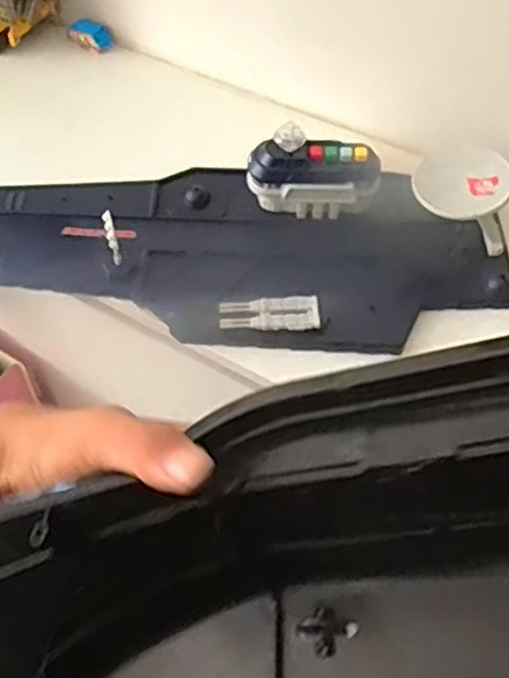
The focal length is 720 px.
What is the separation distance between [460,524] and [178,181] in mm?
546

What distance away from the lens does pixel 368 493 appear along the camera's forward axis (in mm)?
273

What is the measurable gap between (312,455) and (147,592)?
109 millimetres

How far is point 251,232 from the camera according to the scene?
28.64 inches

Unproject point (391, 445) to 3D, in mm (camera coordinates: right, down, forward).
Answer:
(47, 36, 261)

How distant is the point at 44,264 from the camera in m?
0.687

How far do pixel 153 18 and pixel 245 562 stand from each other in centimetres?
79.8

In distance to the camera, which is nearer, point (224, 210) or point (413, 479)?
point (413, 479)

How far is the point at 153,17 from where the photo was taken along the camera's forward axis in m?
0.907

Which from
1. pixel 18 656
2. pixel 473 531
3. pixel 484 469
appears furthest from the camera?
pixel 18 656

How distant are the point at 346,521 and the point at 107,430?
0.098 m

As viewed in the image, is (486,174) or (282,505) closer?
(282,505)

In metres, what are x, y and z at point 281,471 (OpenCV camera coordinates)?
(0.009, 0.048, 0.276)

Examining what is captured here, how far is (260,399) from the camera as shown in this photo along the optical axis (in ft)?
0.904

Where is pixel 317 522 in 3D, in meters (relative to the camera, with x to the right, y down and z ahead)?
(0.024, 0.070, 0.293)

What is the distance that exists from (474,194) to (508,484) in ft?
1.391

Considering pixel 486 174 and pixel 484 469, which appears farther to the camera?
pixel 486 174

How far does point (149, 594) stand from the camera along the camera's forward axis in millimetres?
326

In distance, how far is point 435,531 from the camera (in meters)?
0.287

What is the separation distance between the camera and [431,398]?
0.836ft

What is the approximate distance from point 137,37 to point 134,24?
2.0 centimetres

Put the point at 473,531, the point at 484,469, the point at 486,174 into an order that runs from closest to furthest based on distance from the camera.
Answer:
the point at 484,469 → the point at 473,531 → the point at 486,174

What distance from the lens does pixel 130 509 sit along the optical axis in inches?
11.51
